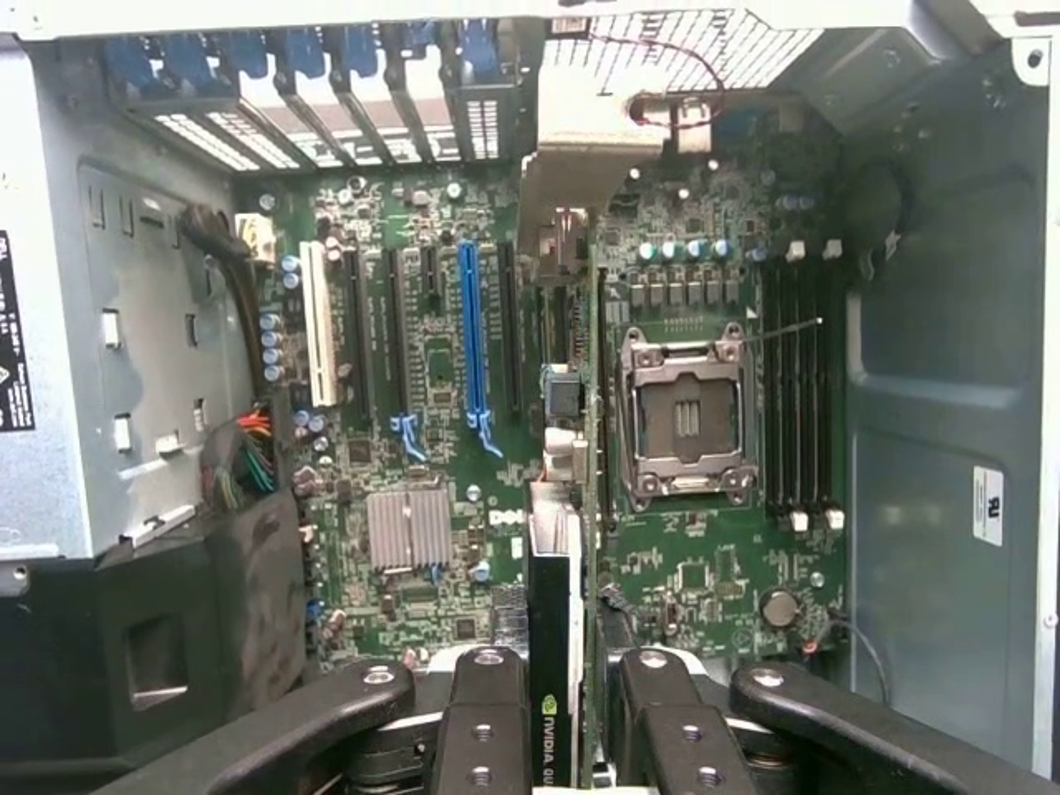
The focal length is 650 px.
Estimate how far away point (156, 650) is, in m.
0.233
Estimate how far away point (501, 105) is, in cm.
26.0
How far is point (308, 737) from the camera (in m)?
0.085
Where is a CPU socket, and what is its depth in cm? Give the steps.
Position in the image: (686, 434)
Edge pixels: (683, 344), (690, 493)
Span in pixels = √((690 − 683)² + (493 − 344)²) = 149 px
Physical span ≈ 8.3 cm
Distance from the camera = focal length × physical span ÷ span in pixels = 650 × 8.3 ÷ 149 = 36.2 cm
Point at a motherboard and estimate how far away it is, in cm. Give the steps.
Position in the image: (457, 380)
Edge pixels: (292, 404), (841, 380)
Span in pixels = √((841 − 292)² + (404 − 380)²) = 550 px
Physical span ≈ 30.5 cm
Distance from the camera = focal length × physical span ÷ span in pixels = 650 × 30.5 ÷ 550 = 36.0 cm
